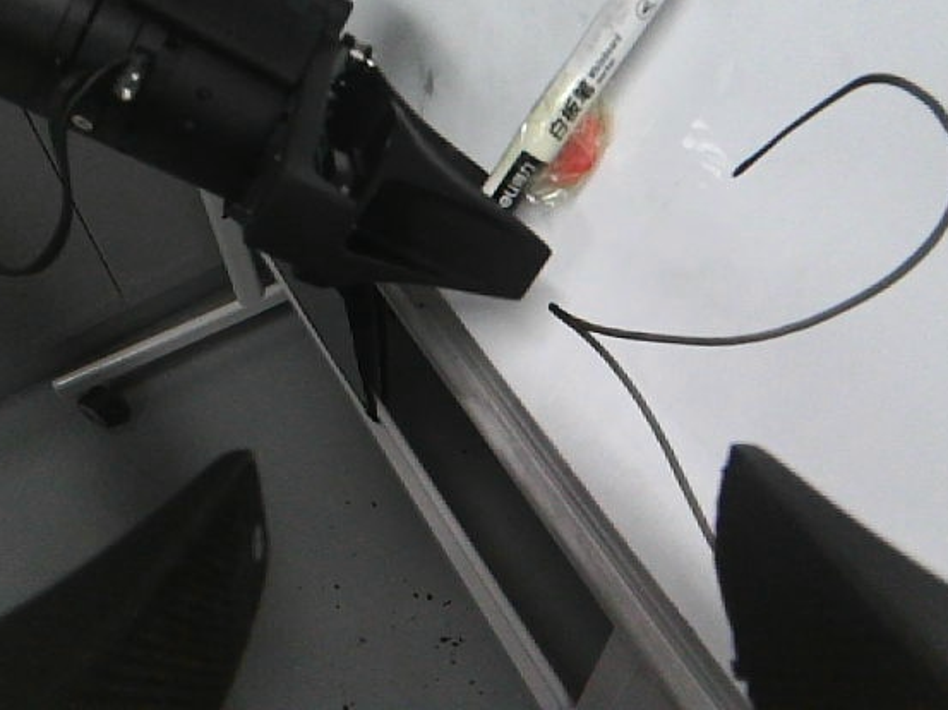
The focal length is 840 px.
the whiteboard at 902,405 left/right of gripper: right
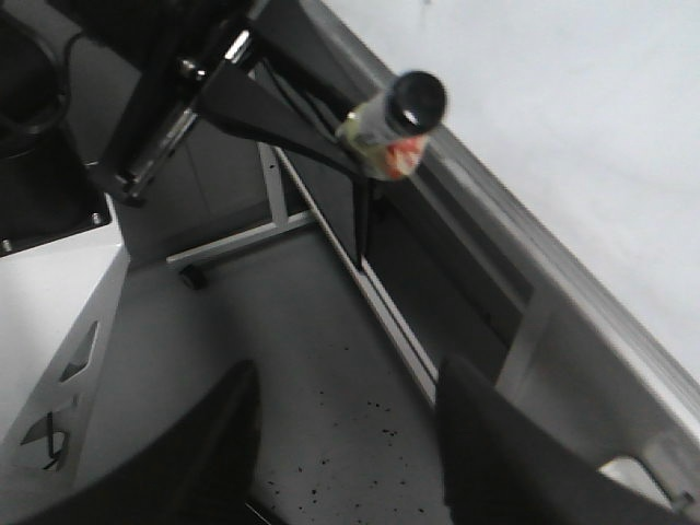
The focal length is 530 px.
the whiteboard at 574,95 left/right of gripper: right
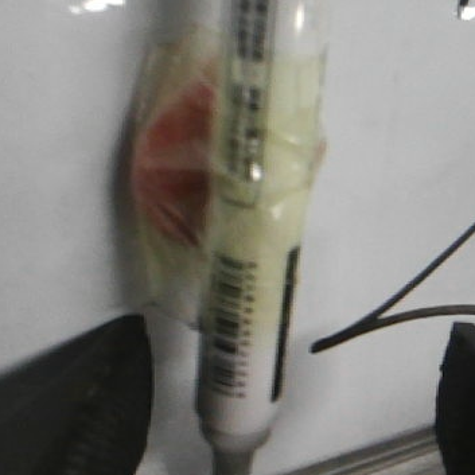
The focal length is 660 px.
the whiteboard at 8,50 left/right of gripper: left
